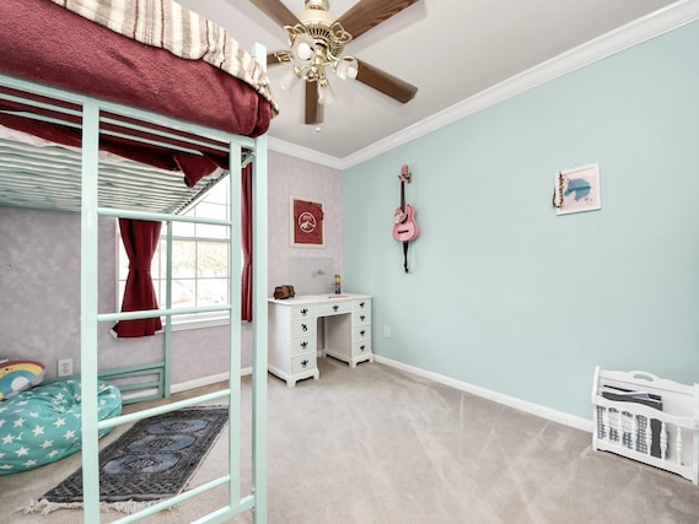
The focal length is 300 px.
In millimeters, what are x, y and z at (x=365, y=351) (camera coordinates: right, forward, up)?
(175, 3352, -992)

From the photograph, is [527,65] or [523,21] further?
[527,65]

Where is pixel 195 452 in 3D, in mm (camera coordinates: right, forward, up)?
(-880, 1732, -1091)

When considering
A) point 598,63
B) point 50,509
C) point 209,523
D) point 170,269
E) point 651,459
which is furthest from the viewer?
point 170,269

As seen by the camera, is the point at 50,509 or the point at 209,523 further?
the point at 50,509

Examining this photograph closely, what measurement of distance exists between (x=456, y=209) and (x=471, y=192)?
7.4 inches

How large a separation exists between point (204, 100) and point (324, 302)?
2313 millimetres

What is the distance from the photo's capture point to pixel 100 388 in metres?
2.13

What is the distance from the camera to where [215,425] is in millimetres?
2025

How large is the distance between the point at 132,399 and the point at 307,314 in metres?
1.51

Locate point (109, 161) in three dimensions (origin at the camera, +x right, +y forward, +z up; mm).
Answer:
(-951, 1198, 399)

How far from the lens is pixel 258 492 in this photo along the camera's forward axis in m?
1.03

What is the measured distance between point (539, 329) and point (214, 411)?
2411 mm

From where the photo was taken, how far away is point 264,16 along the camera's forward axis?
5.53 feet

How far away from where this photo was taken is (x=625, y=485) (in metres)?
1.46

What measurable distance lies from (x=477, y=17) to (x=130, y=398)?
3494 millimetres

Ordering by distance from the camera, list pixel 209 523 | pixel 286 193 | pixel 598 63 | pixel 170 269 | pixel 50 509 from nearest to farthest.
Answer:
pixel 209 523 → pixel 50 509 → pixel 598 63 → pixel 170 269 → pixel 286 193

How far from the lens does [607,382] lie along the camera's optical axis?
183cm

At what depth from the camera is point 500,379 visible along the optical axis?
2.36m

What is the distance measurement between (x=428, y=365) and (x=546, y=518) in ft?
5.25

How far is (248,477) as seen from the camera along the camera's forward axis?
1538 millimetres

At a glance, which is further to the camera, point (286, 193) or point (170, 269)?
point (286, 193)

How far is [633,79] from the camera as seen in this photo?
5.89 ft
